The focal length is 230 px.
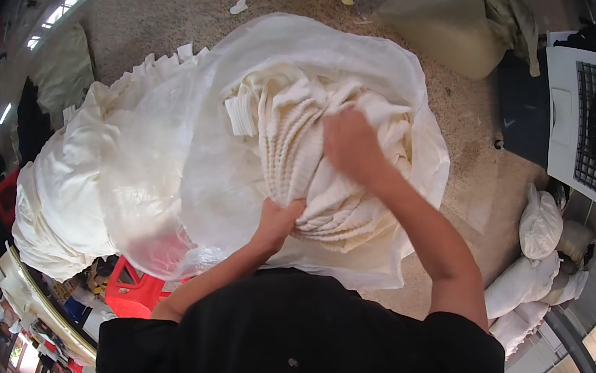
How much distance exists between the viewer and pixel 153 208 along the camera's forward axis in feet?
1.254

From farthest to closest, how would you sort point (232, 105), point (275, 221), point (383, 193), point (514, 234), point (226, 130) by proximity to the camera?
point (514, 234), point (226, 130), point (232, 105), point (275, 221), point (383, 193)

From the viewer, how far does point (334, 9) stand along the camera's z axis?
2.524 ft

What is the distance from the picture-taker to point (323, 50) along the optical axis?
37.0 cm

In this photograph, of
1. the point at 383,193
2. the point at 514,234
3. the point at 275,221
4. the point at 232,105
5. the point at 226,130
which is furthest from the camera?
the point at 514,234

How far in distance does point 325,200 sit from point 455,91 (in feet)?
3.580

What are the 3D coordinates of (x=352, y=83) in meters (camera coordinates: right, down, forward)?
(0.100, -0.192, 0.388)

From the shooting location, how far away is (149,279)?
0.781m

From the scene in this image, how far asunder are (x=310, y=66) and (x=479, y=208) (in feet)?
4.862

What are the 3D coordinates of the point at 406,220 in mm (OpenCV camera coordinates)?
(146, 46, 280)

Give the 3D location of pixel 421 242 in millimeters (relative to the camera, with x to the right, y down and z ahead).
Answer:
(167, 76, 272)

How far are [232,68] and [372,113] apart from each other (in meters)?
0.291

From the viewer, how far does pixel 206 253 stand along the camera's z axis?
42.7 cm

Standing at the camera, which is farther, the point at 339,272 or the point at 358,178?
the point at 339,272

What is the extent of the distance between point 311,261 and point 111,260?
1353 millimetres

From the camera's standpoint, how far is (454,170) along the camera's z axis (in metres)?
1.113

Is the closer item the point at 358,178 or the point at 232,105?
the point at 358,178

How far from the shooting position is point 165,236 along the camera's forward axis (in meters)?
0.420

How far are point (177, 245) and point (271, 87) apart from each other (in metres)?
0.372

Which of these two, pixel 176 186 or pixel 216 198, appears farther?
pixel 216 198

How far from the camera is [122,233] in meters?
0.350

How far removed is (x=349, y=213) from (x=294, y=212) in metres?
0.085

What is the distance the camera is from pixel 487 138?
100.6cm
